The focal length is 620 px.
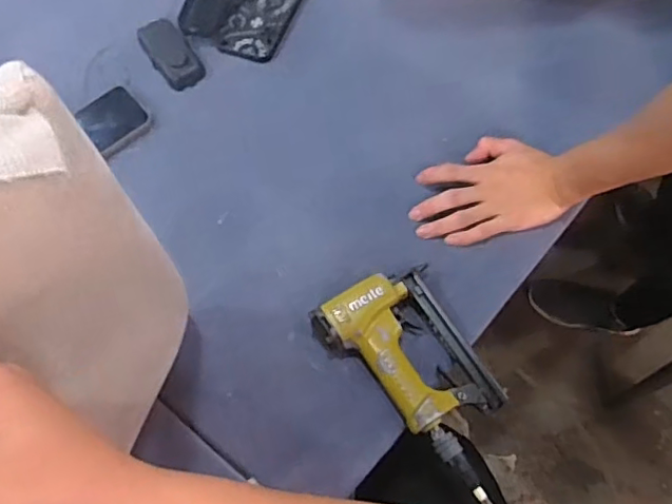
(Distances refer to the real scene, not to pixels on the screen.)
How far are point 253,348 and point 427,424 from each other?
213 millimetres

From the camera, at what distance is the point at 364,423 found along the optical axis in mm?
649

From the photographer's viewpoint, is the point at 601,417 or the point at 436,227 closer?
the point at 436,227

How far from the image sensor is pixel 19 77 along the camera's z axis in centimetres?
35.6

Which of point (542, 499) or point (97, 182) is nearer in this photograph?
point (97, 182)

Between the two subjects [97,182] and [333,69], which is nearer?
[97,182]

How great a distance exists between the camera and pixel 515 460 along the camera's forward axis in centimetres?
136.6

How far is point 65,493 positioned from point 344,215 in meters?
0.527

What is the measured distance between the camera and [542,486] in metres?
1.344

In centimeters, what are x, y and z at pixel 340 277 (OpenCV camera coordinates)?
(0.5, 3.2, 72.2)

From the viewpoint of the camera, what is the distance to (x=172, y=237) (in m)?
0.761

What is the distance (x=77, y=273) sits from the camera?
1.343ft

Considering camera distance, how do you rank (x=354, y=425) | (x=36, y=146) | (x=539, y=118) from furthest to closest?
1. (x=539, y=118)
2. (x=354, y=425)
3. (x=36, y=146)

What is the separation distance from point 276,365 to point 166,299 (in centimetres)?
16.0

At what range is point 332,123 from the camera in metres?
0.821

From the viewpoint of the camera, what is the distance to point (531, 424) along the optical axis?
4.603ft

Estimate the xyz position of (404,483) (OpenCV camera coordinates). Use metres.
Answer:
(0.080, 0.270, 0.696)

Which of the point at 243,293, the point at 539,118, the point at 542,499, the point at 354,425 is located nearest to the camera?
the point at 354,425

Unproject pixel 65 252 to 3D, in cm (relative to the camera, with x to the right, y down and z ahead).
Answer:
(-16.4, 0.2, 39.2)

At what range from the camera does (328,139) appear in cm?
81.3

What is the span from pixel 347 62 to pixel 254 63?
0.125 meters

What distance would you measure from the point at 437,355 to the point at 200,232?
0.319 metres

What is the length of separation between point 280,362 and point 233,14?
50.5cm
